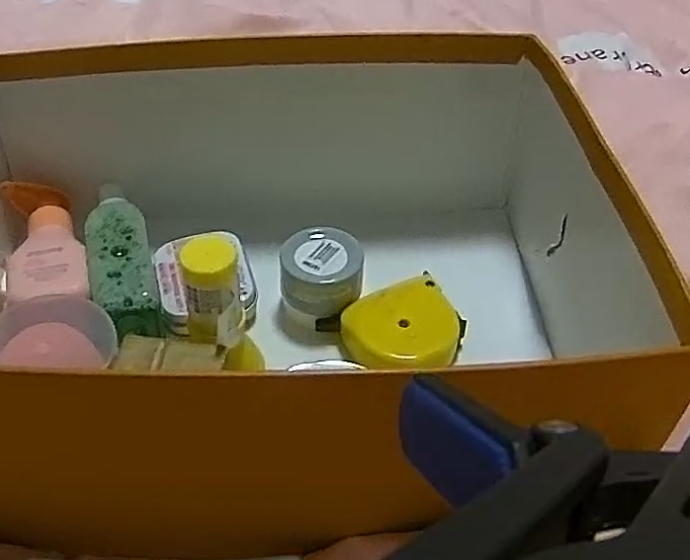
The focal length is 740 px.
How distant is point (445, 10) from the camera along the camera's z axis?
0.677 m

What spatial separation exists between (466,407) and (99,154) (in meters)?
0.329

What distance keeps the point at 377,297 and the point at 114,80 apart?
175 mm

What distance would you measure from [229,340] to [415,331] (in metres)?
0.091

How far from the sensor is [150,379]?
0.654ft

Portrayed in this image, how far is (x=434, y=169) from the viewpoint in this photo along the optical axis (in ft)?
1.374

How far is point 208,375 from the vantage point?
0.201 metres

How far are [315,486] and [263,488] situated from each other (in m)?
0.017

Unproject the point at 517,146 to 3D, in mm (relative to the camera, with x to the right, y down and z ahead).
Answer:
(100, -72, 409)

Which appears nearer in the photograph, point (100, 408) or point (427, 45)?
point (100, 408)

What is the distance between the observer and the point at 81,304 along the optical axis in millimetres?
300

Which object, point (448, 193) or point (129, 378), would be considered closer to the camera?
point (129, 378)

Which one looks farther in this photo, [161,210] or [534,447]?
[161,210]

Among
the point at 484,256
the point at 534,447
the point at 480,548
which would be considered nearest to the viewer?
the point at 480,548

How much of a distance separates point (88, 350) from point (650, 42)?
68.3cm

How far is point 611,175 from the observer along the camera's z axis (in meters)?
0.287

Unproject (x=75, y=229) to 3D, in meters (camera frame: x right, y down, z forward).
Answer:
(-0.156, -0.028, 0.410)

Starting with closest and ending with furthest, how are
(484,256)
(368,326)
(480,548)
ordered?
(480,548), (368,326), (484,256)

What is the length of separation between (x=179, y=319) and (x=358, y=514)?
139 millimetres

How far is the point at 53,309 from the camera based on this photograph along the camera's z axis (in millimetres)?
303

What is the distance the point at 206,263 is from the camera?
0.931ft

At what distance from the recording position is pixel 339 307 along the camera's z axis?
1.188 feet

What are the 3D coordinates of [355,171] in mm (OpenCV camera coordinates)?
(6, -61, 416)
